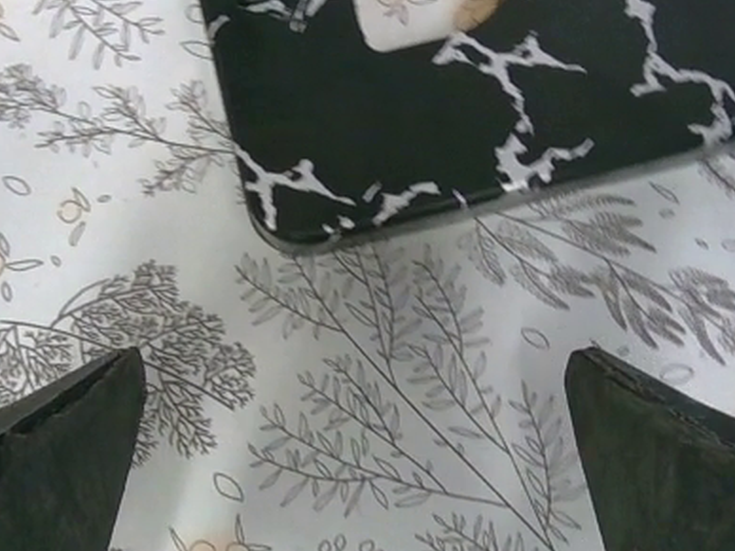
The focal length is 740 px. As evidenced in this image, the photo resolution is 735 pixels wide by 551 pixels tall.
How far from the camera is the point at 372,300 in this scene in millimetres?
200

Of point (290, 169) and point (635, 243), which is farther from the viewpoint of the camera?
point (635, 243)

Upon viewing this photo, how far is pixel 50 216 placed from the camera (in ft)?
0.654

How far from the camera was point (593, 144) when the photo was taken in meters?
0.190

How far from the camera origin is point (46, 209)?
0.200 meters

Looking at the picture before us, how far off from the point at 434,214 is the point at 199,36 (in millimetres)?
87

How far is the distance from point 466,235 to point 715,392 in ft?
0.260

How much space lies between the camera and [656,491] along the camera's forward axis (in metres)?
0.107

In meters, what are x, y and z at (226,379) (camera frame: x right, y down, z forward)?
(-0.037, 0.027, 0.194)

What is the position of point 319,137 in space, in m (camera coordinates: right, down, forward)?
(-0.012, -0.035, 0.187)

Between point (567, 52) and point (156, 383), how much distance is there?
0.454 feet

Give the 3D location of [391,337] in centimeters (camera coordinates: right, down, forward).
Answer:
(0.6, 1.7, 19.8)

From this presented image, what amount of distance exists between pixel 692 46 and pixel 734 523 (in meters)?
0.149

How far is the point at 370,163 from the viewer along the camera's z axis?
186 mm

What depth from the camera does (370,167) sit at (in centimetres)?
18.6

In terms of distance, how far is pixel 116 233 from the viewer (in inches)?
7.86

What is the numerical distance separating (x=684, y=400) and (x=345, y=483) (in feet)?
0.331

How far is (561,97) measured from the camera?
192 millimetres

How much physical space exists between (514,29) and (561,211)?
5.1 centimetres
